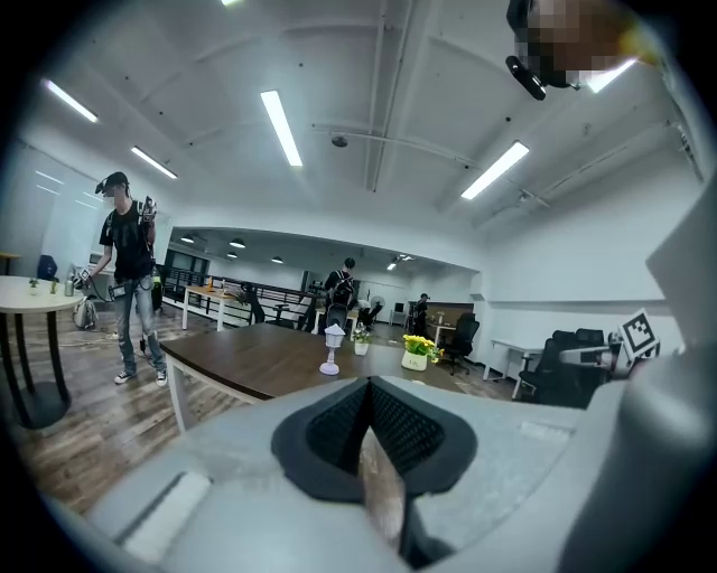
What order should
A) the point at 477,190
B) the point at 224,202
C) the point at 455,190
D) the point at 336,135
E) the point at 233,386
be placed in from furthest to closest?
the point at 224,202 → the point at 455,190 → the point at 477,190 → the point at 336,135 → the point at 233,386

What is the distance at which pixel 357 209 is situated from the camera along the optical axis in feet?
10.582

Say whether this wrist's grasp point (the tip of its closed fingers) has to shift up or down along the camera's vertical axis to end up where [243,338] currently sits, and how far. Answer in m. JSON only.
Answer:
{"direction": "down", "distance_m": 0.190}

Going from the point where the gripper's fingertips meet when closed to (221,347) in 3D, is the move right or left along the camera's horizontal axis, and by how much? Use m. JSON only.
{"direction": "left", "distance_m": 0.591}

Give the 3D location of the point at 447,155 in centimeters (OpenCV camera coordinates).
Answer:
(108.2, -173.2, 167.1)

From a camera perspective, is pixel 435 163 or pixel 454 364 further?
pixel 454 364

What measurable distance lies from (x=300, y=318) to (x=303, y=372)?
315.6 centimetres

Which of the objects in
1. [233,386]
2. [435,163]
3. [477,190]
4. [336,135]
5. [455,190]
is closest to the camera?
[233,386]

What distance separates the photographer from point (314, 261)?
15.269 feet

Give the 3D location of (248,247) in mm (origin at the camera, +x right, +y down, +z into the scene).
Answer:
(-3590, -1340, 4623)

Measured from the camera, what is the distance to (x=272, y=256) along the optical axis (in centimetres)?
467.3

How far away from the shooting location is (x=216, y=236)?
174.43 inches

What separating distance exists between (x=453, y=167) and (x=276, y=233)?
11.598 ft

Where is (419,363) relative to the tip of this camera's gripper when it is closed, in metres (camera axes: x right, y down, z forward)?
(0.267, 0.299, 0.646)

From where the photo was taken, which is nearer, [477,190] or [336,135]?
[336,135]

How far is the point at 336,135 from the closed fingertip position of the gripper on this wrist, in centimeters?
237.3

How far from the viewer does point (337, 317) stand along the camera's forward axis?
2.525 metres

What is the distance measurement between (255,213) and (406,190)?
128.18 inches

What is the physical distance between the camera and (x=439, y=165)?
2.232m

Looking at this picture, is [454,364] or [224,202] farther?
[224,202]

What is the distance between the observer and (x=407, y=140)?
6.327 ft

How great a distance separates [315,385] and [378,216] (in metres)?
3.315

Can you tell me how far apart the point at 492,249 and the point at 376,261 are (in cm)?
303.1

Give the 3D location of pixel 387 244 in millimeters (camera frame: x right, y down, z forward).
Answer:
(478, -898, 3204)

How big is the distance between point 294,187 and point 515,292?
4869 millimetres

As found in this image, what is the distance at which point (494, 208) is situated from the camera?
2.564 meters

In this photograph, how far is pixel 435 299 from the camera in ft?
16.614
